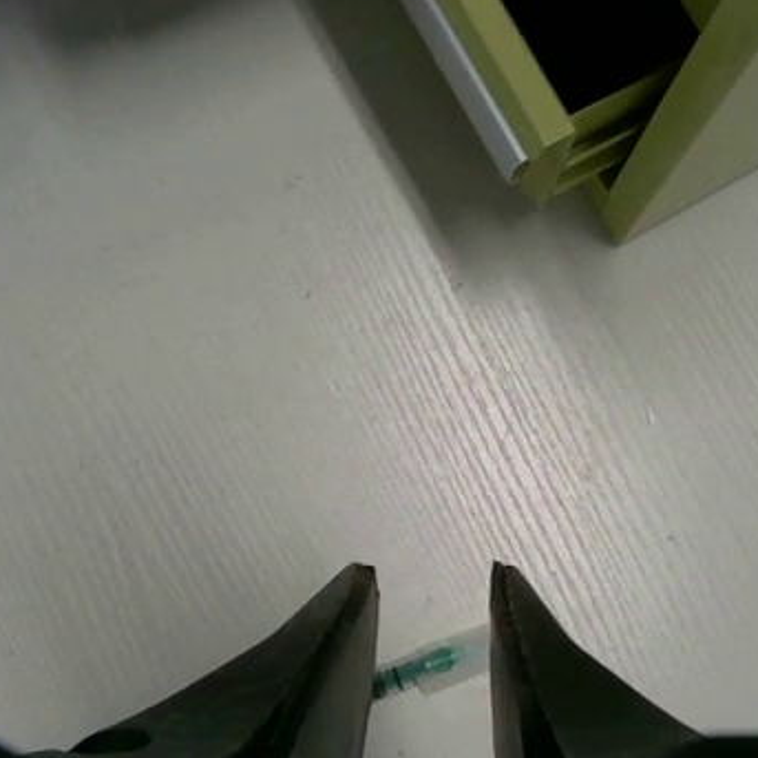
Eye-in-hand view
how much left or right till im lined up with the drawer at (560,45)
A: left by 3.6 cm B: right by 3.6 cm
Answer: B
After going 30 cm forward, am I still short of the drawer?
A: Yes B: No
Answer: B
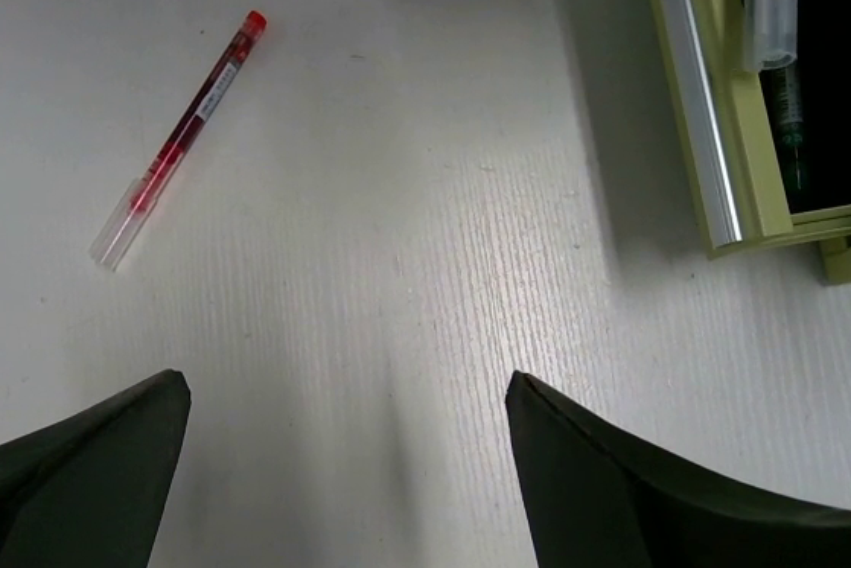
how much left or right till im lined up with the drawer at (722,113)
A: left by 12.5 cm B: right by 12.5 cm
Answer: B
After going 4.9 cm forward, am I still short of the drawer at (722,113)?
A: Yes B: No
Answer: A
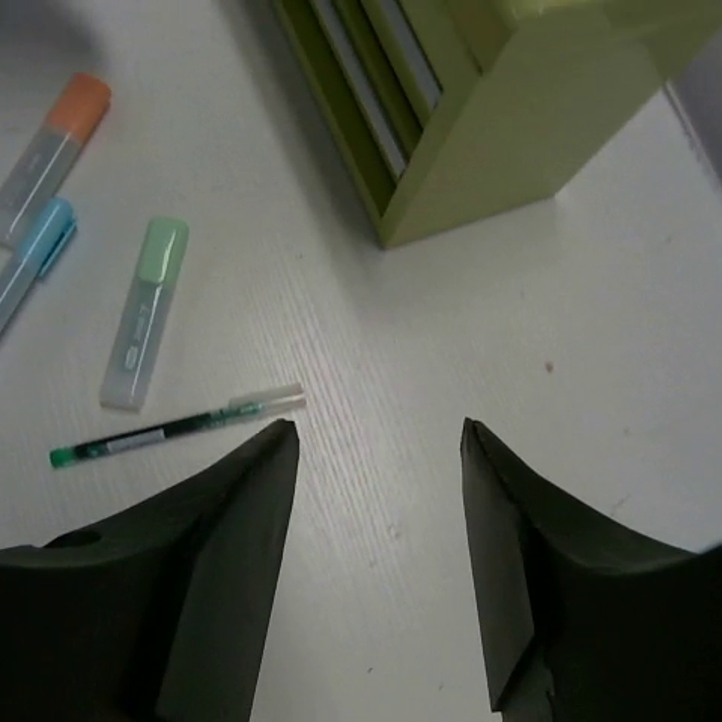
how much left or right till im lined up with the orange-capped highlighter at (33,181)
A: right by 21.6 cm B: left by 21.6 cm
Answer: B
After going 10 cm forward, am I still short of the orange-capped highlighter at (33,181)?
A: No B: Yes
Answer: B
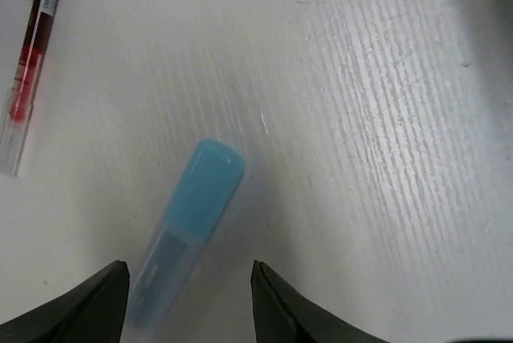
how much left or right till im lined up with the blue-capped highlighter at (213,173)
Answer: right by 0.9 cm
After going 3 cm forward, am I still short of the blue-capped highlighter?
A: Yes B: No
Answer: A
